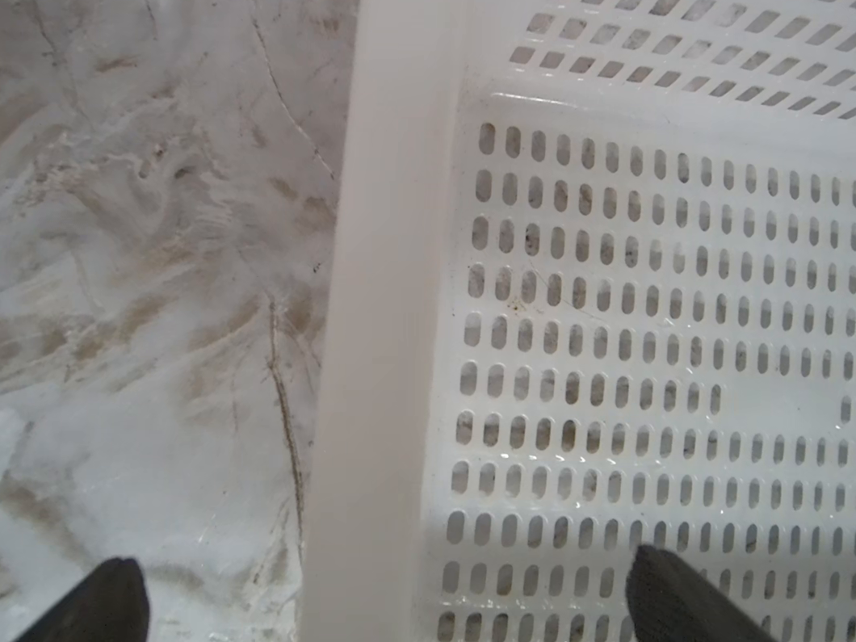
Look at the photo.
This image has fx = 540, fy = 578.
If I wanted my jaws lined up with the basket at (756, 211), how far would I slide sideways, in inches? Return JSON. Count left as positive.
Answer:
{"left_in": -5.3}
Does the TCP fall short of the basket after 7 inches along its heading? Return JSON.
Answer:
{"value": false}
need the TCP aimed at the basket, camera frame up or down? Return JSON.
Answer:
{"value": "up"}
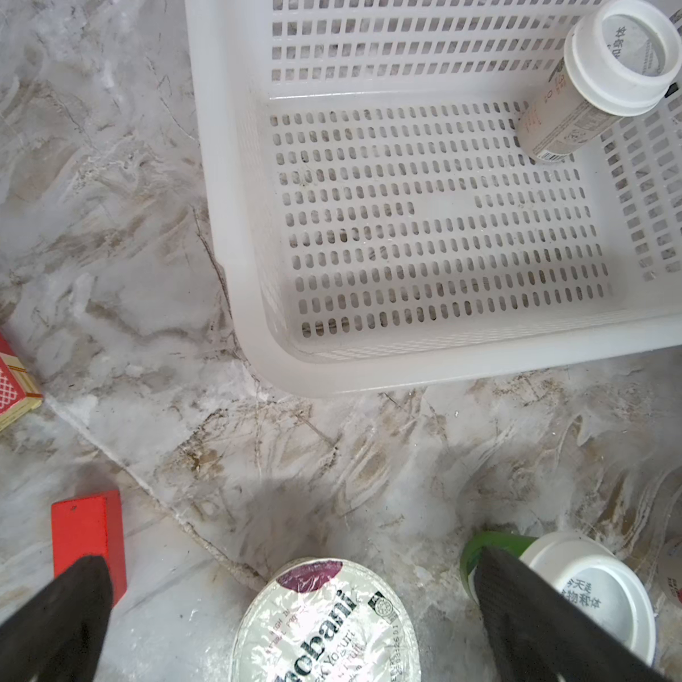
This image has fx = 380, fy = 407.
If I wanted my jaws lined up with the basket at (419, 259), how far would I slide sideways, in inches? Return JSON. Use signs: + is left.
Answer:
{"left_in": -3.6}
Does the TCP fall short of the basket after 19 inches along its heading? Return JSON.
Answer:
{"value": false}
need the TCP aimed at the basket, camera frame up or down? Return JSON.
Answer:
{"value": "up"}
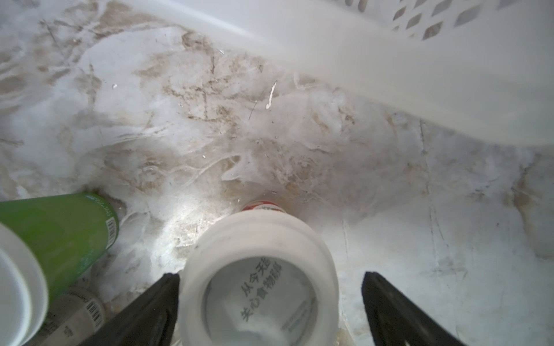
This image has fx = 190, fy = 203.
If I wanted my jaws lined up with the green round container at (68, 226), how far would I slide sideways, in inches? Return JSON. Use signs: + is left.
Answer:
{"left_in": 4.7}
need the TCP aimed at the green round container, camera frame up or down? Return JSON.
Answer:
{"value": "up"}
